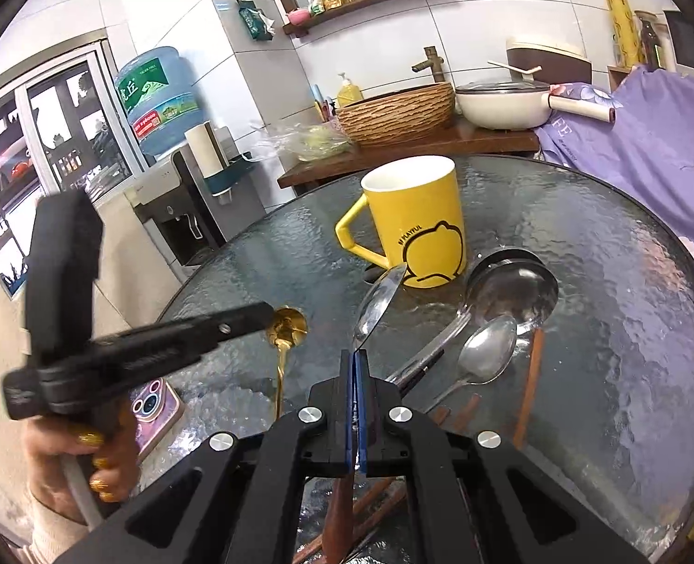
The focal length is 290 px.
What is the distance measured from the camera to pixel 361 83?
38.51 inches

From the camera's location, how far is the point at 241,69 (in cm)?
70.5

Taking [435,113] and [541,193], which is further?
[435,113]

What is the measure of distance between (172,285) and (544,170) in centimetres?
126.0

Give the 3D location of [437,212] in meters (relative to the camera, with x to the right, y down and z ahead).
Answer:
(0.073, -0.056, 0.221)

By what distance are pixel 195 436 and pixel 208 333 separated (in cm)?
16.7

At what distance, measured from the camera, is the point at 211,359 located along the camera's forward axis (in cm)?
29.2

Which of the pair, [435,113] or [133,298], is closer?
[435,113]

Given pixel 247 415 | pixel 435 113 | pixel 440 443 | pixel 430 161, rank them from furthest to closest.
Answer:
pixel 435 113 → pixel 430 161 → pixel 247 415 → pixel 440 443

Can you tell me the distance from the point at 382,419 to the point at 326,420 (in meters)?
0.017

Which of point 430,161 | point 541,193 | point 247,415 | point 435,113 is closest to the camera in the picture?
point 247,415

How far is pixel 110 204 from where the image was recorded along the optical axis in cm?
76.7

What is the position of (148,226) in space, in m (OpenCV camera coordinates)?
(-0.787, -0.222, 0.922)

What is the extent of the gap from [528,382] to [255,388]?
0.226 metres

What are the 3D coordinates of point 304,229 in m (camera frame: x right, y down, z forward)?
(-0.072, -0.089, 0.478)

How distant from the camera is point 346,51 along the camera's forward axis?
0.894 metres

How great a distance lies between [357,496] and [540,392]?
13.8 cm

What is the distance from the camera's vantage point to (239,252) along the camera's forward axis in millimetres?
503

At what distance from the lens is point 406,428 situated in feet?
0.232

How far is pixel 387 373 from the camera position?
0.696 feet

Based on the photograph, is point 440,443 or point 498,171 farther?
point 498,171

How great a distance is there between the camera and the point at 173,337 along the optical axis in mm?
98

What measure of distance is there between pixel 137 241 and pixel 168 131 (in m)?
0.435
